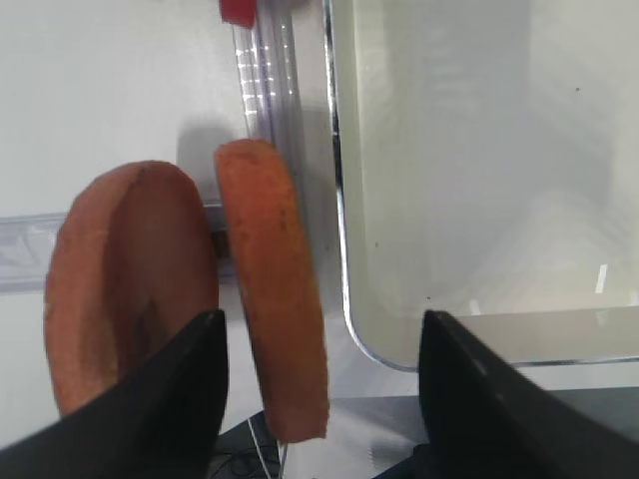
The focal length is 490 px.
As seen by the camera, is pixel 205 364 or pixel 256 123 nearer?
pixel 205 364

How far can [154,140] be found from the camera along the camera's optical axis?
193mm

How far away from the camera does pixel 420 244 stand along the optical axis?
8.14 inches

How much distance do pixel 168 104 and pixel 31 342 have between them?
0.435 feet

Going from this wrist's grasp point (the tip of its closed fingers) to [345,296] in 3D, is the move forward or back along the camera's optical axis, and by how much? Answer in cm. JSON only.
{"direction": "forward", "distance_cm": 8.6}

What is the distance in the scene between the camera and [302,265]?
0.111m

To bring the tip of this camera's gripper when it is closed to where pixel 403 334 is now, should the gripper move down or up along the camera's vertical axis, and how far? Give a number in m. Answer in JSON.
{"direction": "down", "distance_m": 0.023}

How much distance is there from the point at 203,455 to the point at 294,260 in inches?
1.73

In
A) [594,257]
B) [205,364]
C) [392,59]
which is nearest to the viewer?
[205,364]

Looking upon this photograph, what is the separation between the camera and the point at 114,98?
0.617 feet

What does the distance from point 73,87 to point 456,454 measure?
0.179 metres

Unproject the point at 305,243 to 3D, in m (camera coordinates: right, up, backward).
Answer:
(-0.004, -0.006, -0.115)

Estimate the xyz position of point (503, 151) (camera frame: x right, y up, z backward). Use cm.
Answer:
(7.1, 2.6, -19.1)

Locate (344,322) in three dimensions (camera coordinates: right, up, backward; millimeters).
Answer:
(11, -48, -222)

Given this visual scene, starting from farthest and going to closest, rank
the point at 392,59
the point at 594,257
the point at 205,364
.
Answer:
1. the point at 594,257
2. the point at 392,59
3. the point at 205,364

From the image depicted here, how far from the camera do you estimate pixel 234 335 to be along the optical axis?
227mm

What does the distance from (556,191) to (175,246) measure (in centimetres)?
14.7

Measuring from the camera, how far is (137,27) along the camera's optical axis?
0.587 feet

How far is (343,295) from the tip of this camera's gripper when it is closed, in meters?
0.089

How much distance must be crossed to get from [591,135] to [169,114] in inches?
6.35

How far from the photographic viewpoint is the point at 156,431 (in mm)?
74

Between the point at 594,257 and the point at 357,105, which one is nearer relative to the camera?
the point at 357,105

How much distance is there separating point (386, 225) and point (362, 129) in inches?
1.64

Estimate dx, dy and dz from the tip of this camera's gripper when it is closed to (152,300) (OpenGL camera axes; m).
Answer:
(-0.047, 0.005, -0.015)

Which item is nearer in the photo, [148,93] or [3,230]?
[148,93]

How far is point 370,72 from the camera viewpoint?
181 mm

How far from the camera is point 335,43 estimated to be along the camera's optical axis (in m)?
0.172
